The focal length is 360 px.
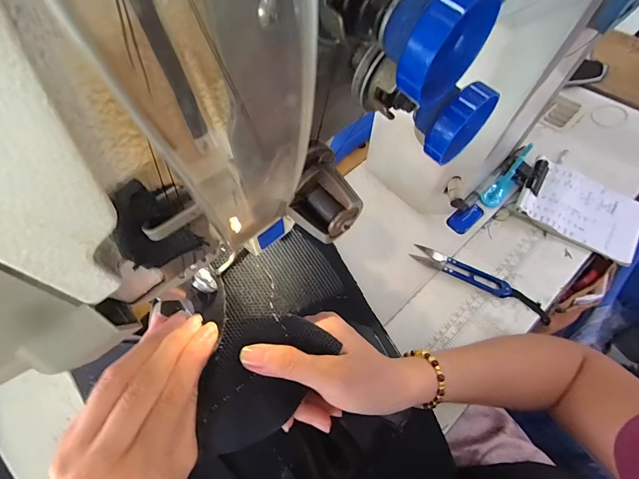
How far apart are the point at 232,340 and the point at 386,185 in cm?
33.2

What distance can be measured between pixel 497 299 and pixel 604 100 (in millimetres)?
467

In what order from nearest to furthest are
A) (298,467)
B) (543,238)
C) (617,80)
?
(298,467)
(543,238)
(617,80)

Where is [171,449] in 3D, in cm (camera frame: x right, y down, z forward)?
(-7.4, 10.6, 18.3)

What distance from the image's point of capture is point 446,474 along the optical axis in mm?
334

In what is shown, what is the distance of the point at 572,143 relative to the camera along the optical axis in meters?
0.572

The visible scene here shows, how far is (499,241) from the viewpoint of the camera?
0.463 m

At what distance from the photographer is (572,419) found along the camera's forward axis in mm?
309

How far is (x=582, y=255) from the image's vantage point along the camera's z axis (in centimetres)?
44.4

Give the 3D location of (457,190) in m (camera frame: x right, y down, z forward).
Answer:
(0.155, -0.055, 0.398)

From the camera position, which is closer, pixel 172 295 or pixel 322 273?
pixel 172 295

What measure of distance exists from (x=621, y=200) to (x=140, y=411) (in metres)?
0.589

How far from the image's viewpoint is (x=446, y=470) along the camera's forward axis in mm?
335

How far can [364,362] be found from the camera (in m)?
0.232

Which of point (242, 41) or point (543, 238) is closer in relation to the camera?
point (242, 41)

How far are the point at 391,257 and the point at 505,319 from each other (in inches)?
5.73

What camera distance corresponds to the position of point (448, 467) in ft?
1.109

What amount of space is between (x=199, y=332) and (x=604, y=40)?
2.948 feet

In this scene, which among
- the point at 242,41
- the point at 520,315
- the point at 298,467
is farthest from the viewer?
the point at 520,315

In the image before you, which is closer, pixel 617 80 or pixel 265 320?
pixel 265 320

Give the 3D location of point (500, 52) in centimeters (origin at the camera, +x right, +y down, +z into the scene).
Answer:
(13.2, -13.6, 25.7)

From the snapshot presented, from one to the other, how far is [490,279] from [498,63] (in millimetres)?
254

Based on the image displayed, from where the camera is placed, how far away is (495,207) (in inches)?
19.03
